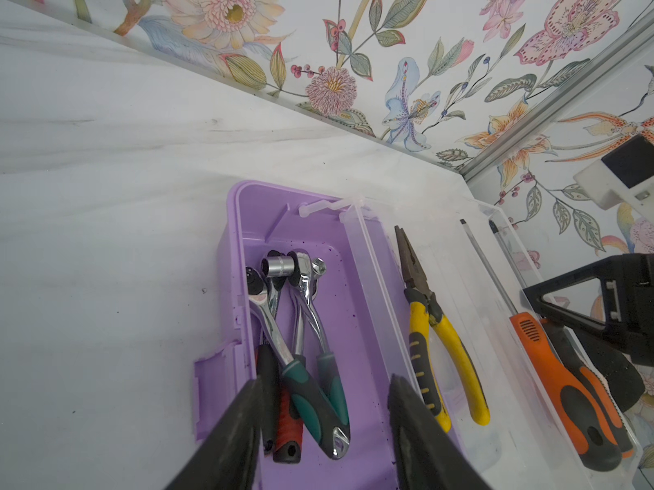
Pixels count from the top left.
In this image, the spot at (x=369, y=69) is behind the spot at (x=620, y=175) by roughly 24.6 cm.
Measured in 3D, the distance from the spot at (x=369, y=69) to the spot at (x=196, y=433) is 49.6 cm.
The camera is separated from the spot at (x=419, y=57) by 45.1 cm.
From where the picture was taken, the spot at (x=196, y=433) is about 18.4 cm away.
Measured from the camera, the farther of the spot at (x=335, y=345) and the spot at (x=126, y=338) is the spot at (x=335, y=345).
The straight-line distance between the spot at (x=310, y=130) and the spot at (x=419, y=57) is 22.1 cm.
The distance of the spot at (x=335, y=345) from the spot at (x=126, y=338) is about 16.9 cm.
The z-distance from the camera to the spot at (x=310, y=130) is 42.7 cm.
